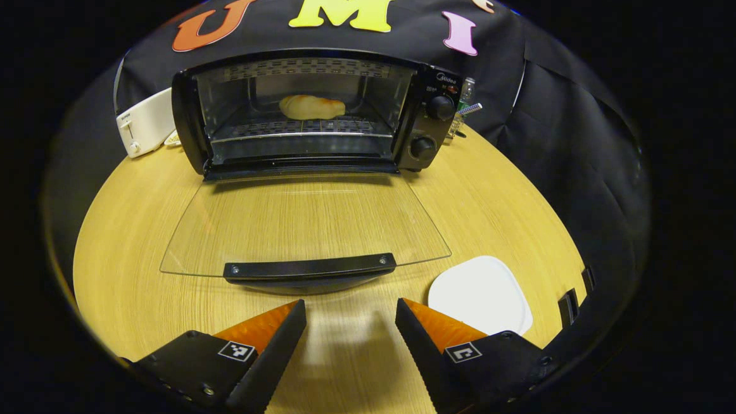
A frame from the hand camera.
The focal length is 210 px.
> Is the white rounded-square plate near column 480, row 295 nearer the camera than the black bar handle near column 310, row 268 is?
No.
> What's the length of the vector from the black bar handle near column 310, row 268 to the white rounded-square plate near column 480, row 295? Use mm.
169 millimeters.
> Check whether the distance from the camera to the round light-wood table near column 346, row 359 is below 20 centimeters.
Yes.
